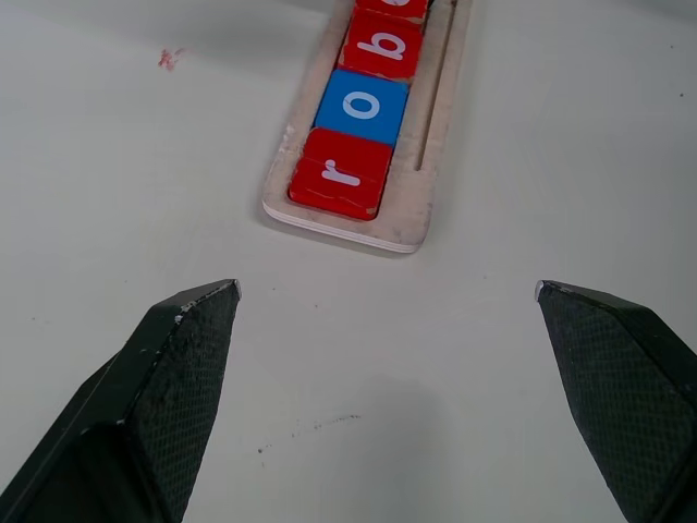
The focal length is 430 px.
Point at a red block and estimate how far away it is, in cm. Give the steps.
Location: (340, 174)
Edge pixels: (298, 163), (384, 184)
Size in pixels = √((384 - 298)² + (184 - 163)²) = 89 px
Real size ≈ 3.1 cm
Distance = focal length × real size / size in pixels = 430 × 3.1 / 89 = 15.0 cm
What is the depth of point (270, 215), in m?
0.148
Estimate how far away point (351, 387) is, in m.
0.130
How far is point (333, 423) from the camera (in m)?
0.125
